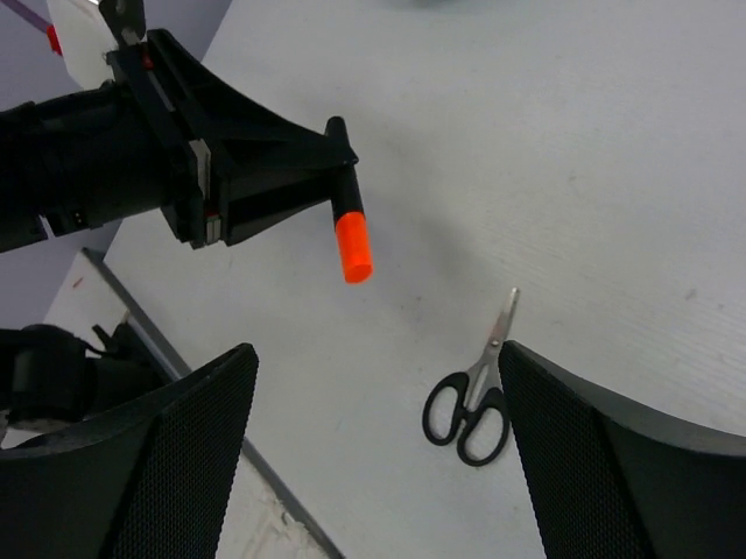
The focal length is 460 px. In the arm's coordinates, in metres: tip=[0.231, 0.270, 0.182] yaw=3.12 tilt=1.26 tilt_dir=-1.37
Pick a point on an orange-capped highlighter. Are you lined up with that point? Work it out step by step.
Orange-capped highlighter: at (351, 227)
Going straight down, the gripper lands at: (535, 385)
Gap right in the image ≈ -0.059 m
Gap up in the image ≈ 0.078 m
Image right, in the arm's axes = (cos(yaw), sin(yaw)) = (cos(3.12), sin(3.12)) = (-1.000, 0.022)
Image up, in the arm's axes = (-sin(yaw), cos(yaw)) = (-0.022, -1.000)
Move = gap right · image right + gap up · image up = -0.059 · (-1.000, 0.022) + 0.078 · (-0.022, -1.000) = (0.057, -0.079) m
New position = tip + move = (0.231, 0.270) + (0.057, -0.079) = (0.288, 0.191) m
Length of the move = √(0.057² + (-0.079)²) = 0.097 m
Lined up (within 0.02 m)? 0.097 ≥ 0.02, so no
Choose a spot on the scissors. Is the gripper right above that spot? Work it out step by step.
Scissors: at (491, 396)
Going straight down, the gripper lands at: (535, 385)
Gap right in the image ≈ -0.028 m
Gap up in the image ≈ -0.006 m
Image right, in the arm's axes = (cos(yaw), sin(yaw)) = (cos(3.12), sin(3.12)) = (-1.000, 0.022)
Image up, in the arm's axes = (-sin(yaw), cos(yaw)) = (-0.022, -1.000)
Move = gap right · image right + gap up · image up = -0.028 · (-1.000, 0.022) + (-0.006) · (-0.022, -1.000) = (0.028, 0.005) m
New position = tip + move = (0.231, 0.270) + (0.028, 0.005) = (0.259, 0.275) m
Length of the move = √(0.028² + 0.005²) = 0.028 m
Lined up (within 0.02 m)? 0.028 ≥ 0.02, so no
